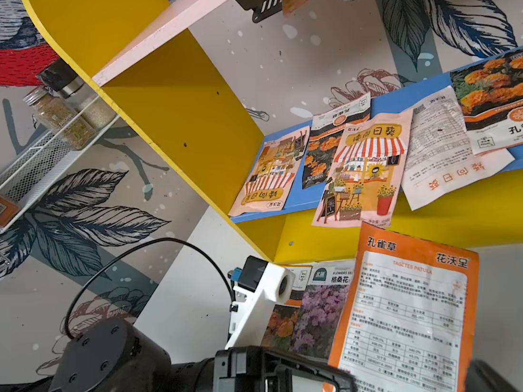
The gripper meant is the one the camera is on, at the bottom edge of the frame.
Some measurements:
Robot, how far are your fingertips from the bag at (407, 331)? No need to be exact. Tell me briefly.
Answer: I estimate 205 millimetres.
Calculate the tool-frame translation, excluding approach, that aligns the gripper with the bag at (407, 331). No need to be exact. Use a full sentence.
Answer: It's 87 millimetres to the right and 130 millimetres down in the gripper's frame.
